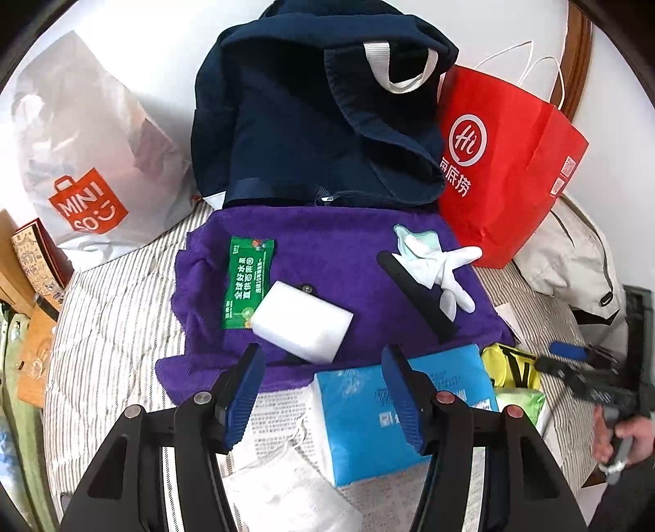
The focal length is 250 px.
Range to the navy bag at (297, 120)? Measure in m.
Roughly 0.298 m.
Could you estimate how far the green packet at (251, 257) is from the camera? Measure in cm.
Its depth is about 29.1 cm.
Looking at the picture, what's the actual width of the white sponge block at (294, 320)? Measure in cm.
I'd say 5.5 cm.
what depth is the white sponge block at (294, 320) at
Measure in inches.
Around 8.5 in.
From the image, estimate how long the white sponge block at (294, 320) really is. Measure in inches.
Maybe 3.1 in.
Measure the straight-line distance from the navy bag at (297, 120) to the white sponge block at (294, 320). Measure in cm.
27.4 cm or so.
